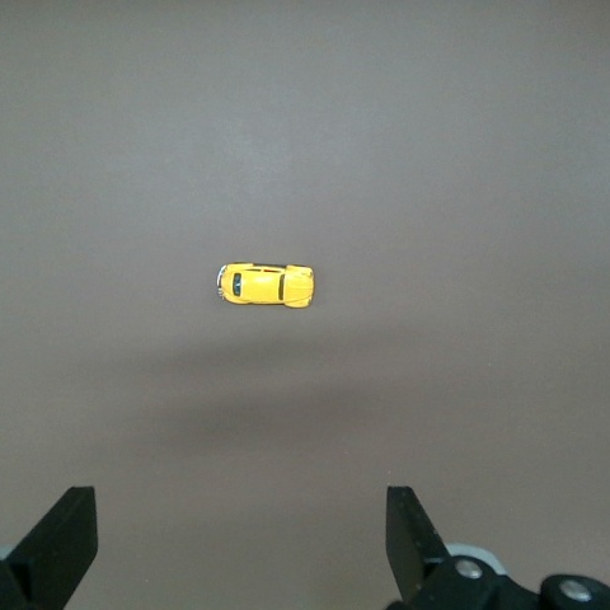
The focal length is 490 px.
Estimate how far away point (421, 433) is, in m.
0.617
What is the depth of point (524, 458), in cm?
62.6
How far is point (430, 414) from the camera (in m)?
0.614
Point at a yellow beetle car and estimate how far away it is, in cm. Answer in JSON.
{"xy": [243, 282], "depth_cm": 55.1}
